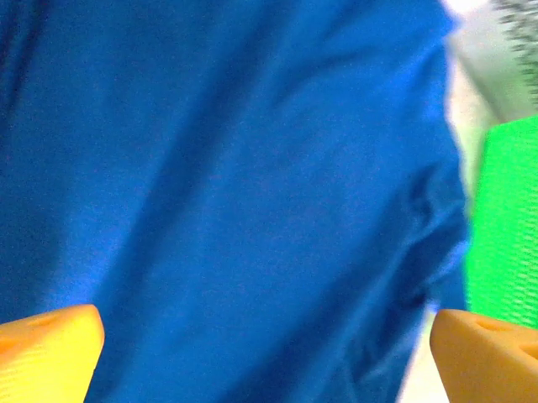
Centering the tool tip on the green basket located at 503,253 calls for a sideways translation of 11 in to the right.
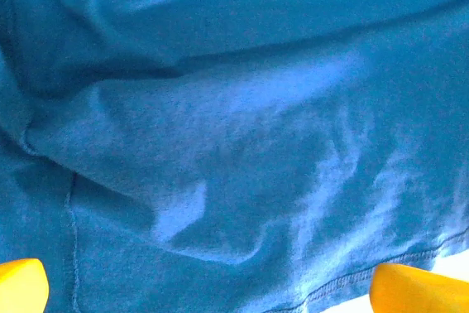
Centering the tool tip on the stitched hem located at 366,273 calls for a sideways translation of 4 in to the right.
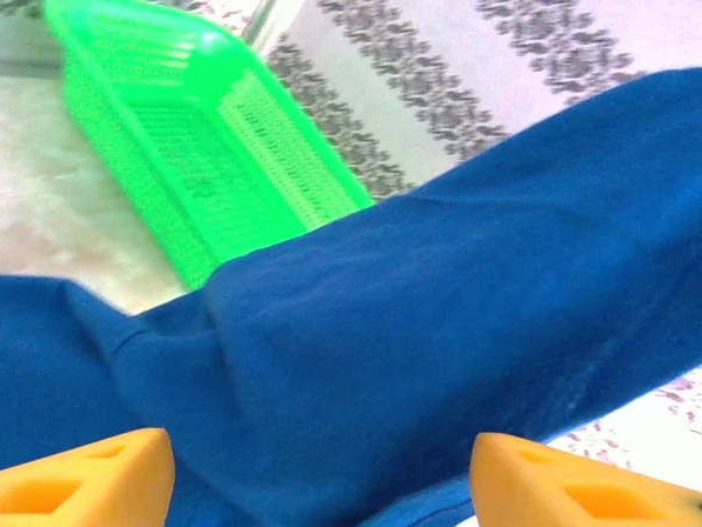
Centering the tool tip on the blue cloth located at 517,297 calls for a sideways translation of 2 in to the right.
